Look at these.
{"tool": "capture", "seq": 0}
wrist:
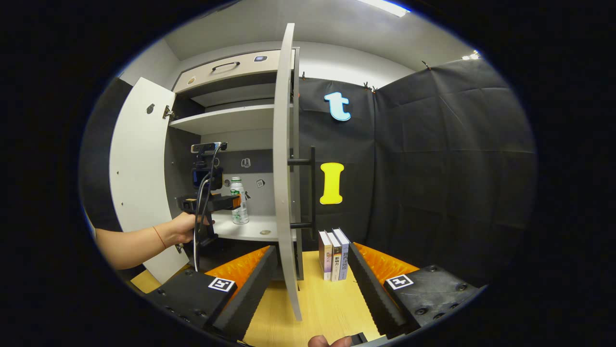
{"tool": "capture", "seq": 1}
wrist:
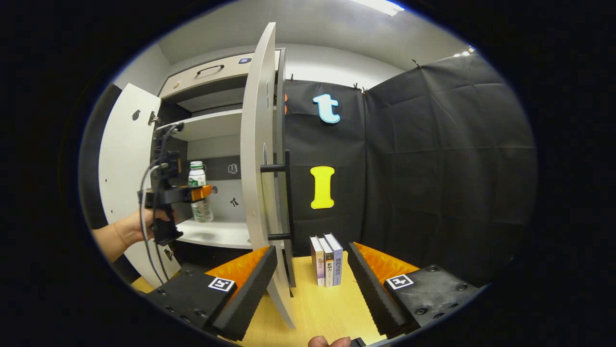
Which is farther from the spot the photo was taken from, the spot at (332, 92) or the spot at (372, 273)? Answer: the spot at (332, 92)
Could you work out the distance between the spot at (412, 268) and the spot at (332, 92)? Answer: approx. 1283 millimeters
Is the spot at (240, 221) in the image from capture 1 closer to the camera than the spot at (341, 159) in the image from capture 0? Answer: yes
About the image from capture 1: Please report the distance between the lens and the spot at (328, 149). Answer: approx. 1042 millimeters
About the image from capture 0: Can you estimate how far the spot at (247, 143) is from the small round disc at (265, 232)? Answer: approx. 470 millimeters
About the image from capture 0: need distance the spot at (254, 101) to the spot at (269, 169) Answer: approx. 397 millimeters
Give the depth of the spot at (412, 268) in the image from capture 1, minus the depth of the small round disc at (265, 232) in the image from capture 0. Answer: -407 millimeters
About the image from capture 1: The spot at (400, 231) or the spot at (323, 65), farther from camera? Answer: the spot at (323, 65)
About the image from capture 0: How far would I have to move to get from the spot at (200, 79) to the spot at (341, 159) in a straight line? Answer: approx. 985 millimeters
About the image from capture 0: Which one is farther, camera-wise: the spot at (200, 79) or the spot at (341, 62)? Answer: the spot at (341, 62)
